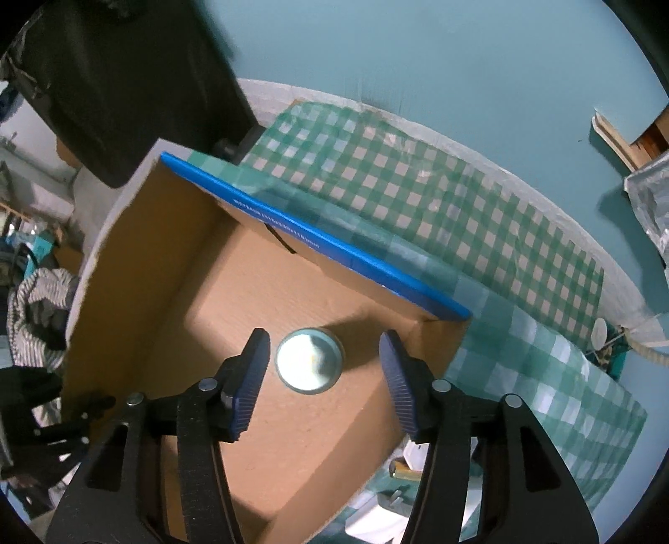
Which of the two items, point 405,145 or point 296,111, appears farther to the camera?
point 296,111

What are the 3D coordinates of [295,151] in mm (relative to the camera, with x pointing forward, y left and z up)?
(672, 80, 336)

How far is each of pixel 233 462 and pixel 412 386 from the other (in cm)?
23.6

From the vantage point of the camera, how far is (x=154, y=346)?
23.6 centimetres

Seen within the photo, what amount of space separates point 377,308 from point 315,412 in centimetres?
10.8

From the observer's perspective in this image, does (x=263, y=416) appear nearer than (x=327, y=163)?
Yes

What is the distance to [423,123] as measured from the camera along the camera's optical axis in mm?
562

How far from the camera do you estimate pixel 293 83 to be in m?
0.65

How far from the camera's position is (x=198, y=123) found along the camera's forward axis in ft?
2.33

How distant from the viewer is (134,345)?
0.21m

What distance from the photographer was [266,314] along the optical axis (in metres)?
0.23

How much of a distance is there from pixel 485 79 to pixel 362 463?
611mm

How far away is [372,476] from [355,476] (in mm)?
27

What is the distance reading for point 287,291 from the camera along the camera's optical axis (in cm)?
23.1

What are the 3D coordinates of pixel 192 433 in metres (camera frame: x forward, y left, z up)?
(0.053, 0.036, -0.044)

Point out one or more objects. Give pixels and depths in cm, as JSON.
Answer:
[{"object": "checked tablecloth", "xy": [418, 193], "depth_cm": 59.1}, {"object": "tin", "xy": [309, 360], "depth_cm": 15.3}, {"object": "box", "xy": [125, 234], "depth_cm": 15.4}]

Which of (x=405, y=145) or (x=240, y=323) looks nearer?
(x=240, y=323)

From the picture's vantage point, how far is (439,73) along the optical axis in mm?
384
